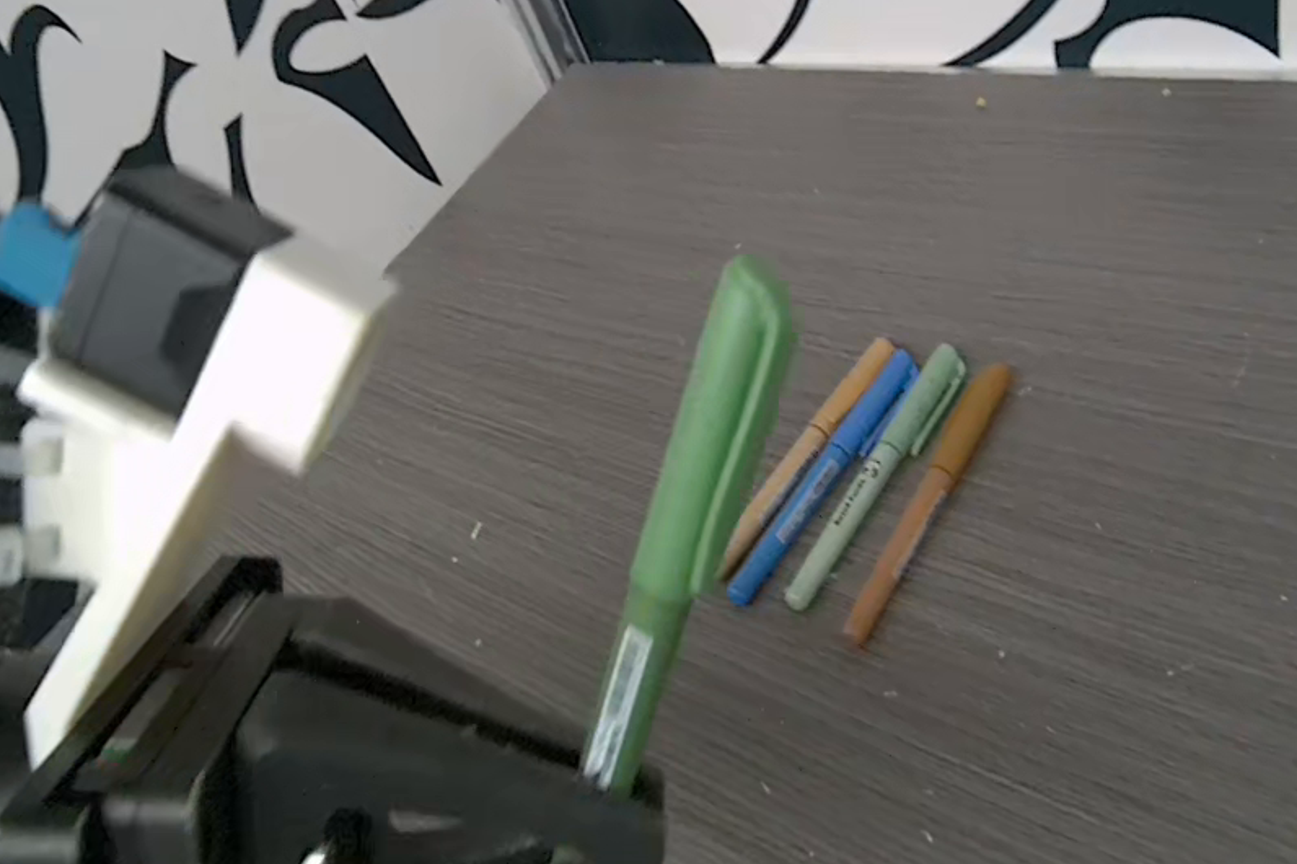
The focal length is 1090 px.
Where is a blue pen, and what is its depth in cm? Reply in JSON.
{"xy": [901, 372], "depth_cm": 50.2}
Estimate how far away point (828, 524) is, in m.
0.461
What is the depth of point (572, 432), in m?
0.583
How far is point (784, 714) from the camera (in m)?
0.423
